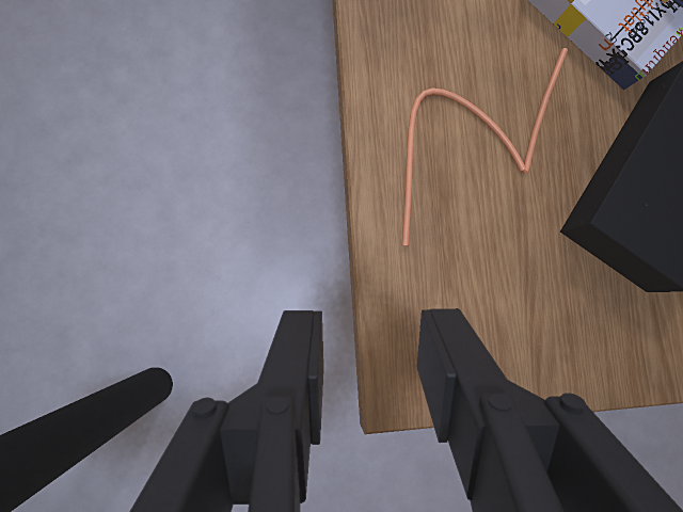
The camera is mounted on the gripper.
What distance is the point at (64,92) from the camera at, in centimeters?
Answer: Roughly 104.7 cm.
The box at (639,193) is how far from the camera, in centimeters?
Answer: Roughly 30.3 cm.
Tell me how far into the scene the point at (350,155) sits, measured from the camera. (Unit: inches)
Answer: Roughly 12.8 in.
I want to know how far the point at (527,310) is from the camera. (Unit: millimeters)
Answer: Roughly 324 mm.
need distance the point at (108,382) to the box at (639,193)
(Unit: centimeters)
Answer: Roughly 111.5 cm.
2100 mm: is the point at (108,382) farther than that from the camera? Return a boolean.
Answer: False
